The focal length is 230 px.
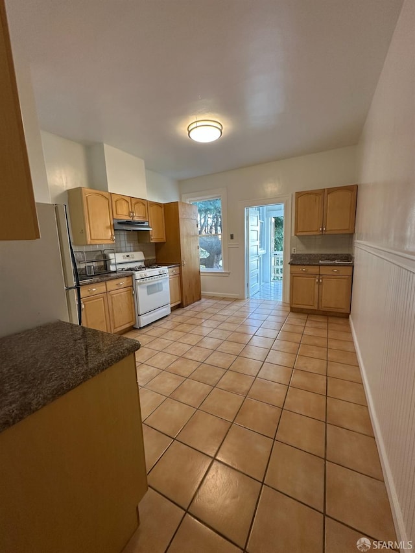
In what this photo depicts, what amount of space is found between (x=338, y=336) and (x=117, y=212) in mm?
3621

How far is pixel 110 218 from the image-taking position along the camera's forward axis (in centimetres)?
337

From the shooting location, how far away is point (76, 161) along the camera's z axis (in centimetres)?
329

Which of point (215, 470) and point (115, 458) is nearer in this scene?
point (115, 458)

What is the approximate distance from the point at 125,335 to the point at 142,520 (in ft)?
7.97

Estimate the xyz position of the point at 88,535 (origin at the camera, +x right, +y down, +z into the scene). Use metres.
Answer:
(-0.44, 0.95, 0.83)

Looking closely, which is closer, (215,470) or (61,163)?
(215,470)

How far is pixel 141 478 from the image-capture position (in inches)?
42.0

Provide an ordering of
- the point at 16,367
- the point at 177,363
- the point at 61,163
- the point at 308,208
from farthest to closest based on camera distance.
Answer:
the point at 308,208
the point at 61,163
the point at 177,363
the point at 16,367

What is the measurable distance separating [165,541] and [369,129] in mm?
3843

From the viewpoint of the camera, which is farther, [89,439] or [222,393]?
[222,393]

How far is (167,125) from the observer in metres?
2.83

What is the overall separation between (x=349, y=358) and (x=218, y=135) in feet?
9.97

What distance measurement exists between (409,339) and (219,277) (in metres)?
4.32

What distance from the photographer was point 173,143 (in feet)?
11.0

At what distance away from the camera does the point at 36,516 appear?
2.21 ft

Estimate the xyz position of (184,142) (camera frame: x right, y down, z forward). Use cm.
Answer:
(-34, -198, 333)

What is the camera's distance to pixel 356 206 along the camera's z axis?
341 centimetres

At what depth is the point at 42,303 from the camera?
132 cm

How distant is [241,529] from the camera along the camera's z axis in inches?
41.8

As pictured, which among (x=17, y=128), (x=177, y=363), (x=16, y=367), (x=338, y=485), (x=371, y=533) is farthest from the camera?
(x=177, y=363)

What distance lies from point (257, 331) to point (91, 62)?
335 cm

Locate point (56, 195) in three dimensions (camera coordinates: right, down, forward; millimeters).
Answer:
(-2048, -1097, 3047)
